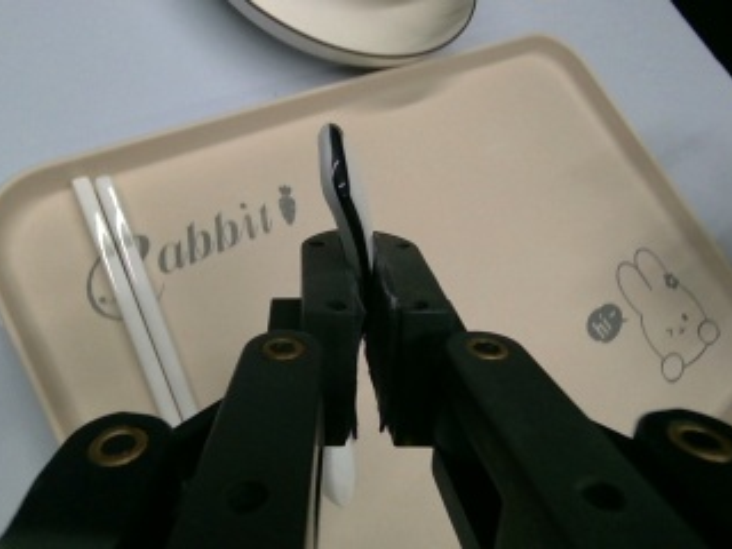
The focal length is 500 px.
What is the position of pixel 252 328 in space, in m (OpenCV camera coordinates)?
(-0.048, 0.023, 0.206)

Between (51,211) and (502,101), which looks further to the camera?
(502,101)

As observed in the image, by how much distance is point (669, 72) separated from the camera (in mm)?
430

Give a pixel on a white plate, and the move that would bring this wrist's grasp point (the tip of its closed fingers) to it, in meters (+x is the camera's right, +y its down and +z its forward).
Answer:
(353, 24), offset (-0.008, -0.148, 0.177)

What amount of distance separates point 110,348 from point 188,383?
32 mm

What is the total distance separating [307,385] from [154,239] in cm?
16.2

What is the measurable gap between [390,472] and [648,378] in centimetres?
17.3

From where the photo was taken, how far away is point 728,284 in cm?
34.8

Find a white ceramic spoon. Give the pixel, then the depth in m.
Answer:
(348, 200), 0.096 m

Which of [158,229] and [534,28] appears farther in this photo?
[534,28]

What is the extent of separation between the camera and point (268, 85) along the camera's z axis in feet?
0.85

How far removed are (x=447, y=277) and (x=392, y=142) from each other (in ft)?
0.26

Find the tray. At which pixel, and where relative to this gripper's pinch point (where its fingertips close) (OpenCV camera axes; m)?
(524,172), offset (0.096, -0.064, 0.201)

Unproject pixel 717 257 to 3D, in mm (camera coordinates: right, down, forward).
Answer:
(231, -11, 348)

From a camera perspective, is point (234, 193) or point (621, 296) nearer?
point (234, 193)

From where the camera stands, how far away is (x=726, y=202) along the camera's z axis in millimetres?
396

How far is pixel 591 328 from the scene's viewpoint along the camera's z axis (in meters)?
0.29

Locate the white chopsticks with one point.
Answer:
(129, 284)

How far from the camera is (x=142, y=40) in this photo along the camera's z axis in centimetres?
23.7

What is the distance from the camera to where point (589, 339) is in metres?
0.29

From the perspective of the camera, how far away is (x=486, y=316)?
262 mm
